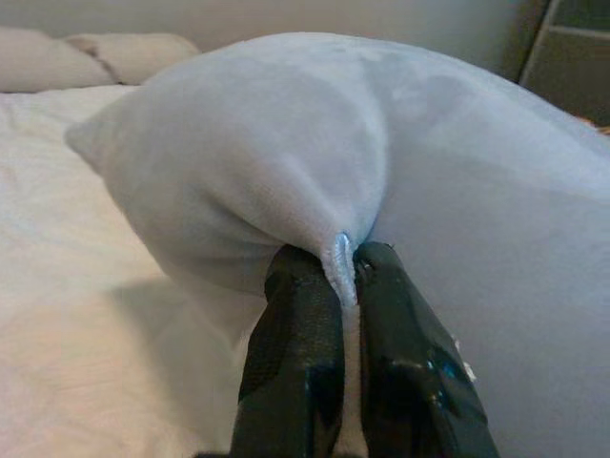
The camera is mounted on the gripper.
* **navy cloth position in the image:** not in view
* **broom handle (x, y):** no broom handle in this image
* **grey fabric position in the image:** (343, 262)
